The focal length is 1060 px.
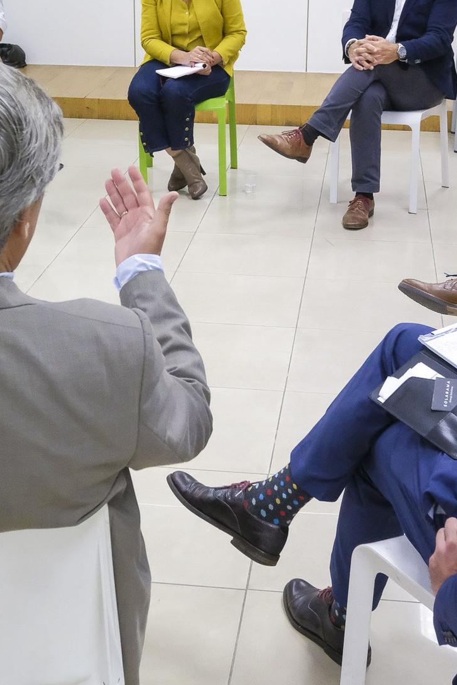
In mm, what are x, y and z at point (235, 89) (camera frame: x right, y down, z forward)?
(43, -1596, 6614)

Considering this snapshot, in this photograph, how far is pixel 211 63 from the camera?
4987 millimetres

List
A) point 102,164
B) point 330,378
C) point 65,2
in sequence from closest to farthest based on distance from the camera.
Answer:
point 330,378, point 102,164, point 65,2

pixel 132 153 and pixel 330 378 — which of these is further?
pixel 132 153

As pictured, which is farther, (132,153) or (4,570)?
(132,153)

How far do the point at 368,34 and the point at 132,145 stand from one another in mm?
1609

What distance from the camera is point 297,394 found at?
3216mm

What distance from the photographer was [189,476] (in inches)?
94.0

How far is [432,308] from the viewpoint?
359 cm

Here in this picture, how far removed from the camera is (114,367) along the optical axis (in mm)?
1307

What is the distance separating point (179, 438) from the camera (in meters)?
1.42

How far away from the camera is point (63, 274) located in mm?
4159

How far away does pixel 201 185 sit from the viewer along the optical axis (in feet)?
16.8

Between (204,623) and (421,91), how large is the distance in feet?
10.6

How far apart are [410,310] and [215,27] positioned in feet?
6.66

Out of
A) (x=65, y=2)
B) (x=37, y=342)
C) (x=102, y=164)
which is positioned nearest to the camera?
(x=37, y=342)

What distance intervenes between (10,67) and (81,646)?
0.77m

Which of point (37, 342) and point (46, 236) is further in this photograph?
point (46, 236)

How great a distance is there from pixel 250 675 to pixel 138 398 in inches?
39.2

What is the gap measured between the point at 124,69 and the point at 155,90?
272 cm

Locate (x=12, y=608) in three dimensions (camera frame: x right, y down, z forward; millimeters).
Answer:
(-274, 338, 1389)

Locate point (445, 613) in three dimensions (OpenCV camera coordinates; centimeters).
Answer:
(30, 37, 147)

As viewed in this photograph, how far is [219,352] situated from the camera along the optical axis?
349 cm
